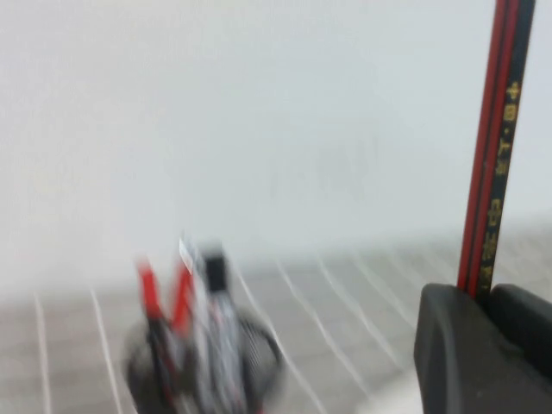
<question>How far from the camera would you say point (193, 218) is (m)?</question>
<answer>0.521</answer>
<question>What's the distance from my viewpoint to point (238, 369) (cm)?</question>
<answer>32.4</answer>
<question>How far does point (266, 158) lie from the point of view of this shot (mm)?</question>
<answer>519</answer>
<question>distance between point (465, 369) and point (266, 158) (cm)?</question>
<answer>45.8</answer>
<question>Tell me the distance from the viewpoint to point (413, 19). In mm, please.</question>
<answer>508</answer>
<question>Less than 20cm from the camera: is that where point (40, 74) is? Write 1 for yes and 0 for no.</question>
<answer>0</answer>
